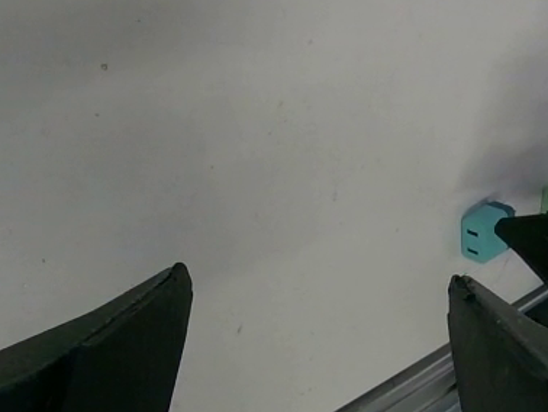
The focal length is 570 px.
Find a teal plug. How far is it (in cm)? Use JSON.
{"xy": [480, 245], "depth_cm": 49.0}
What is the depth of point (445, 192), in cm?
46.9
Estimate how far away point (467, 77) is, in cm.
44.9
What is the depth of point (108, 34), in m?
0.264
